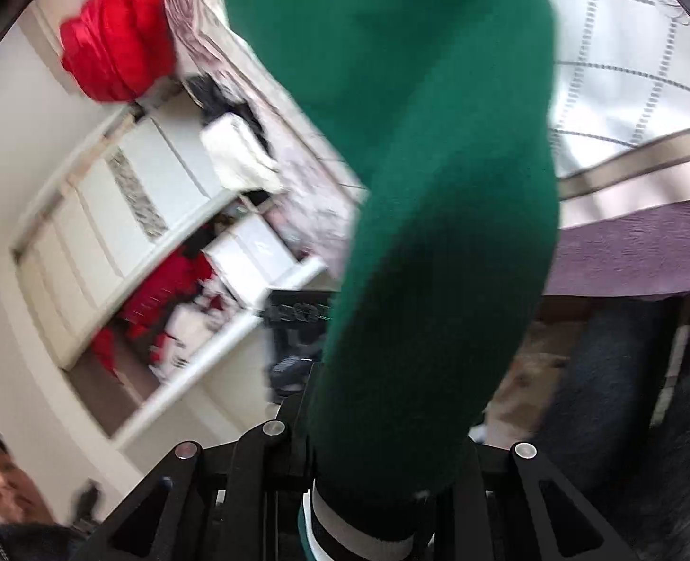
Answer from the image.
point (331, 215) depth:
70 centimeters
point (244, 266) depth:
179 centimeters
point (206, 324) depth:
176 centimeters
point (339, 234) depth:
75 centimeters
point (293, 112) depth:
49 centimeters
